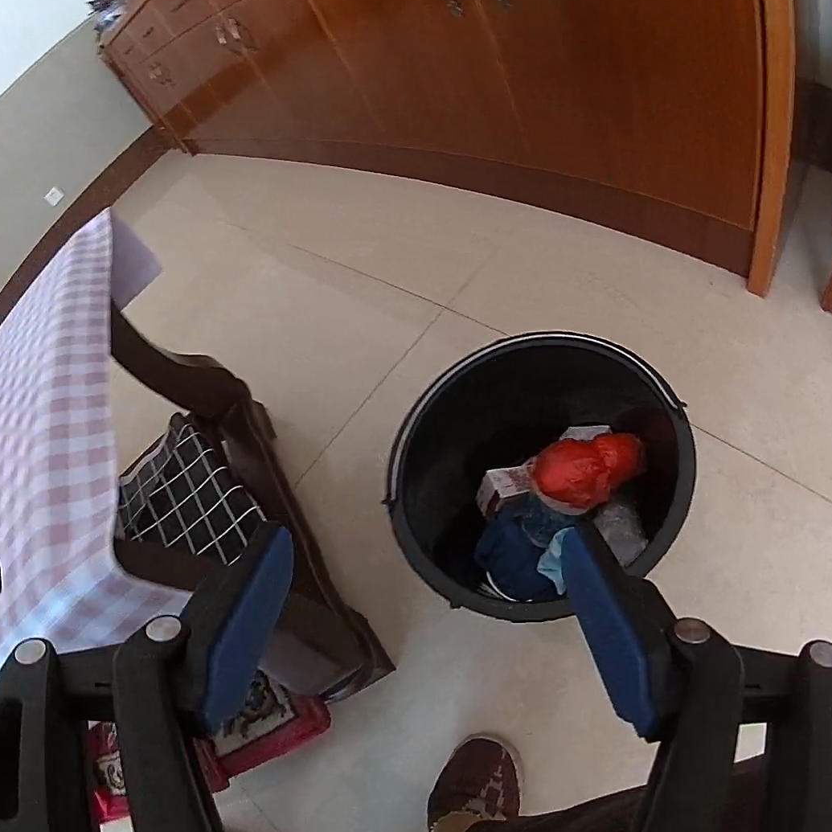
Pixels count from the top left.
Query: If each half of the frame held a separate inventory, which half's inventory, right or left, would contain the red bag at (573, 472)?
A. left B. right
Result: B. right
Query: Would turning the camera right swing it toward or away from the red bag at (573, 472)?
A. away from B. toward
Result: B. toward
